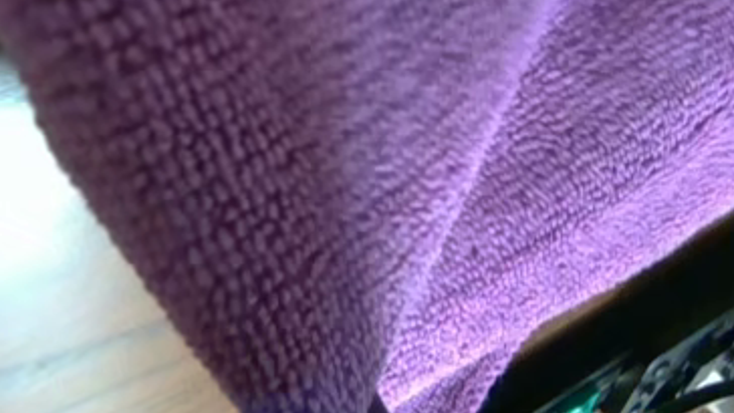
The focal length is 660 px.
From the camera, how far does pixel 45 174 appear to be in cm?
9.8

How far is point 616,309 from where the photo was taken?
11.73 inches

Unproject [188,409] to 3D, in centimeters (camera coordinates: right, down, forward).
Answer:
(-4.5, 5.1, 16.4)

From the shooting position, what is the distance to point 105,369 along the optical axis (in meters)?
0.137

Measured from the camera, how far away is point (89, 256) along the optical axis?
0.114 m

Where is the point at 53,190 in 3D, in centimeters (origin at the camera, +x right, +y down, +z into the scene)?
(-5.0, -0.3, 10.1)

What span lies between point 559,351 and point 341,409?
22.4cm

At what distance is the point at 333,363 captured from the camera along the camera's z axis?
81mm

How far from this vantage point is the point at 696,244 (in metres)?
0.316

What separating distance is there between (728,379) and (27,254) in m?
0.353

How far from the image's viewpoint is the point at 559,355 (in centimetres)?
28.2

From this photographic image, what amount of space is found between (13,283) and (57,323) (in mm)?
15

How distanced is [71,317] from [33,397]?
23 mm

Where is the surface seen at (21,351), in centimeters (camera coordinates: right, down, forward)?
(-6.6, 2.8, 12.0)

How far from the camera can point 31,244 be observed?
10.5 centimetres

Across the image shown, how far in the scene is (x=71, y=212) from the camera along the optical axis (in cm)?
10.5

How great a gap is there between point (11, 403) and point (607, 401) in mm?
261
